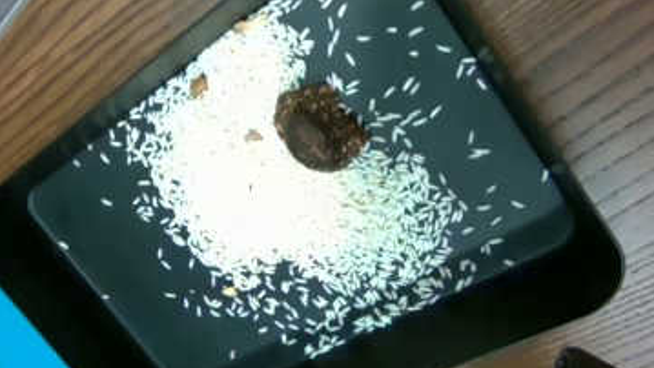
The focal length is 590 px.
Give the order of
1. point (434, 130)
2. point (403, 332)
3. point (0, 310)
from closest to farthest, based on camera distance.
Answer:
point (434, 130) → point (403, 332) → point (0, 310)

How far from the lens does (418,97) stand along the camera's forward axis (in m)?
0.264

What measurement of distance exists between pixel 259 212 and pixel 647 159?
175 millimetres

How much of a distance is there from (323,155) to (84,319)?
0.182 meters

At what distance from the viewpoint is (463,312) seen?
29.7 centimetres

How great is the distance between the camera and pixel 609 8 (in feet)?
0.792

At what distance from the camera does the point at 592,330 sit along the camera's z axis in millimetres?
301

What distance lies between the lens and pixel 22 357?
1.237 feet

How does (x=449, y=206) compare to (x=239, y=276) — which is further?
(x=239, y=276)

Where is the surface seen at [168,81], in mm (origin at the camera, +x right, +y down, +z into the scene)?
(-77, -50, 281)

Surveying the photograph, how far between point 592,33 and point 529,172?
6.3 centimetres

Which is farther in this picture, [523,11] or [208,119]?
[208,119]

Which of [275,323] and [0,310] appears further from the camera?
[0,310]

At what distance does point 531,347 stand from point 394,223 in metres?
0.096

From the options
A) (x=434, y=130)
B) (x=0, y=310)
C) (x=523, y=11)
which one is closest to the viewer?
(x=523, y=11)

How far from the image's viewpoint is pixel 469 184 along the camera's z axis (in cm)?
27.7

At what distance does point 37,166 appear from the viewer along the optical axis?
312 millimetres

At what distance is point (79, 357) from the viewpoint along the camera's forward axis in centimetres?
32.0

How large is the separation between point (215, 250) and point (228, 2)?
0.130 metres

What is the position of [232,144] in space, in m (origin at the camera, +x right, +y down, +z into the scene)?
(-0.047, -0.019, 0.287)

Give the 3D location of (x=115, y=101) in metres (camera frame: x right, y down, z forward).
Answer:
(-0.108, -0.042, 0.290)

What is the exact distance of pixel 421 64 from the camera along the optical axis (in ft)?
0.849

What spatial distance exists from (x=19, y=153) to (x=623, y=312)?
0.323 meters
